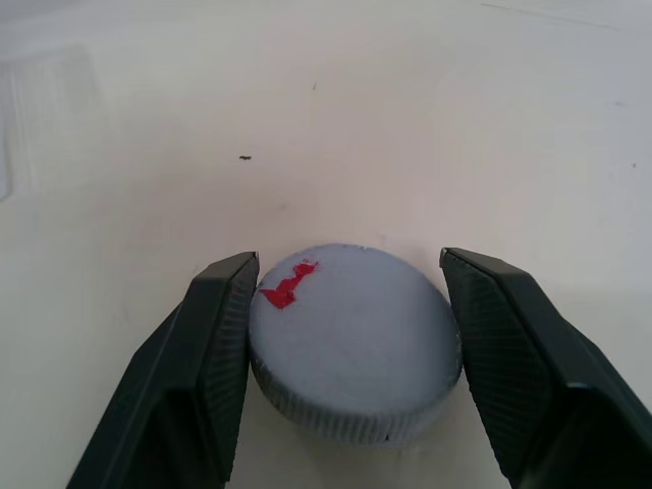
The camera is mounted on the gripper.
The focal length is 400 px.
farther from viewpoint the surface at (377, 256) vs the surface at (280, 384) = the surface at (377, 256)
farther from viewpoint the surface at (308, 272) vs the surface at (509, 324) = the surface at (308, 272)
depth at the grey lid near (351, 352) = 7.8 cm
measured depth of the surface at (232, 349) = 7.1 cm
spatial distance the grey lid near (351, 352) to the surface at (307, 400) = 1.3 cm
the surface at (307, 400) distance from lens = 7.1 cm
the surface at (157, 362) depth (from camera) = 6.0 cm
